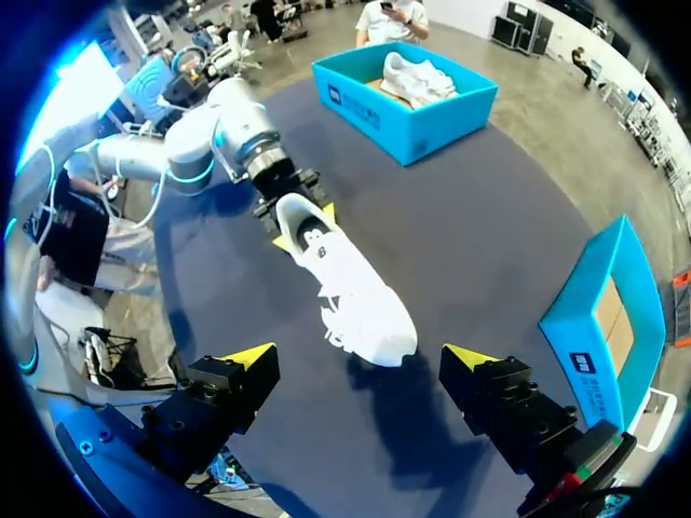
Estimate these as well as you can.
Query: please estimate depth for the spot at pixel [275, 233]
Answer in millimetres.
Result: 349 mm
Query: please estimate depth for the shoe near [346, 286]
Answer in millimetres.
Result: 294 mm
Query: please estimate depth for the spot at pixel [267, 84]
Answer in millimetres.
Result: 2037 mm
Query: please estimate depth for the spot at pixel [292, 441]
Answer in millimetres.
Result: 299 mm
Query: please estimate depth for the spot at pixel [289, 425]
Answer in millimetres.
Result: 309 mm
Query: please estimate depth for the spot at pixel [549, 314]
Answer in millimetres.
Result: 304 mm
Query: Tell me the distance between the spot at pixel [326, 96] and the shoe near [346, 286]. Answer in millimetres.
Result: 519 mm
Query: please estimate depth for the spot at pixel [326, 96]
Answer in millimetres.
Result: 481 mm
